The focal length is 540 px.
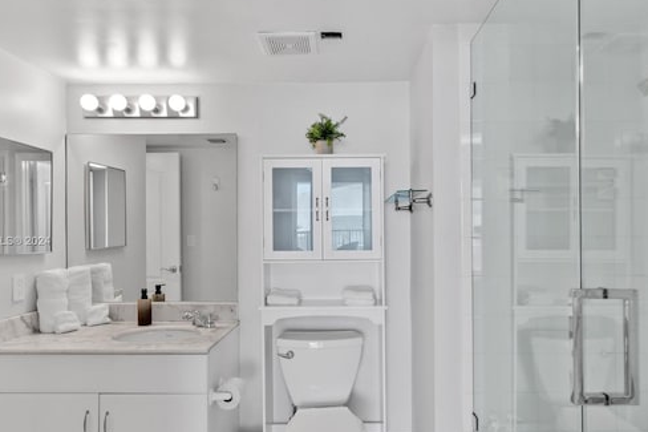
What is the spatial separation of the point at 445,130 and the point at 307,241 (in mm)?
997

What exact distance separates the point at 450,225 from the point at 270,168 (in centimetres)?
108

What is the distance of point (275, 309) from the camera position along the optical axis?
289cm

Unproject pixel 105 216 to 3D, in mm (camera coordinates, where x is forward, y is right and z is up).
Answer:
(3118, -1287, -1)

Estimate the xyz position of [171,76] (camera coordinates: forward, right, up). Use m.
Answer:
(3.02, -0.86, 0.78)

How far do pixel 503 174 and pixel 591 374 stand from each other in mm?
791

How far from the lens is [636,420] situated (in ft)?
3.87

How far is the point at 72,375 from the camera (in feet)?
7.72

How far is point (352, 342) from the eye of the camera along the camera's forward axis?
288cm

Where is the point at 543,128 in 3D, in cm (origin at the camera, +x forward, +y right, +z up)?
(152, 61, 24)

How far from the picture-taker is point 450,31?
7.79 ft

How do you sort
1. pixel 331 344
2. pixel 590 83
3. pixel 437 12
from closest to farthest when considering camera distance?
pixel 590 83 < pixel 437 12 < pixel 331 344

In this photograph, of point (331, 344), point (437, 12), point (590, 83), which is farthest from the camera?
point (331, 344)

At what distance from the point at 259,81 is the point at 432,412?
2030 mm

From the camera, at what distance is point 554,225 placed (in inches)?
57.2

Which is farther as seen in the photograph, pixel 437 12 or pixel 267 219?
pixel 267 219

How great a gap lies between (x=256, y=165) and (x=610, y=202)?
223 centimetres

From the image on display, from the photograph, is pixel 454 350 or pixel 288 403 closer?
pixel 454 350

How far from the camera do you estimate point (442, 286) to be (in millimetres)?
2345

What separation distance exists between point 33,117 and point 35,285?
0.88 m

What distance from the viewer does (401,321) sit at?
10.2 feet

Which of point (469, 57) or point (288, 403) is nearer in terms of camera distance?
point (469, 57)

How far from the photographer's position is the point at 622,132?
47.5 inches
